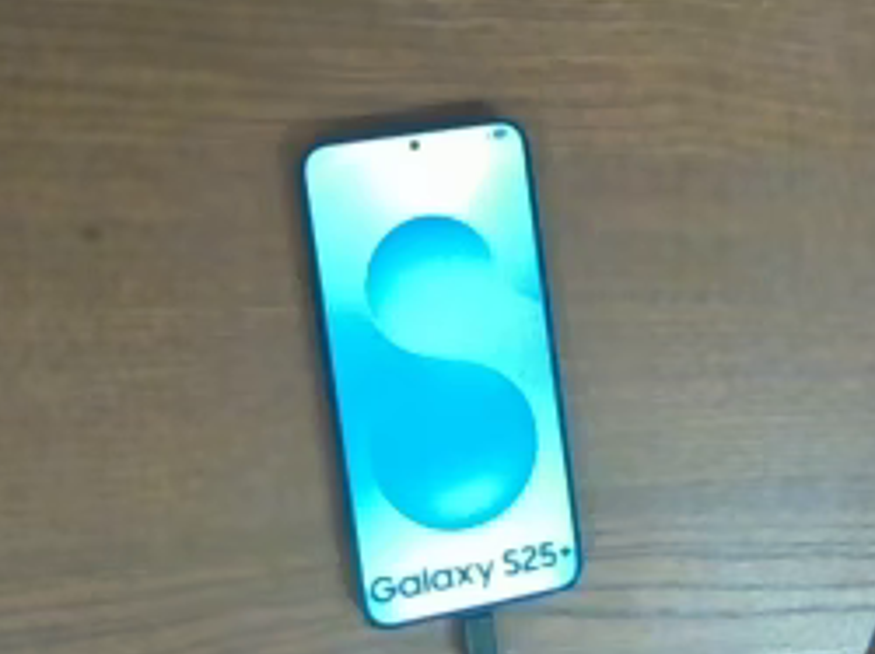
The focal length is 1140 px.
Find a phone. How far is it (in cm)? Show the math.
Pixel: (414, 194)
Opposite edges: (410, 130), (475, 609)
Size in the image = sqrt((475 - 410)^2 + (609 - 130)^2) = 483 px
Actual size: about 15.7 cm
Distance from the camera = focal length * actual size / size in the image = 1140 * 15.7 / 483 = 37.1 cm
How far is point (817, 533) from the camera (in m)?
0.410
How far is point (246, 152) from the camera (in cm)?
36.0
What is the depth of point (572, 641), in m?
0.389
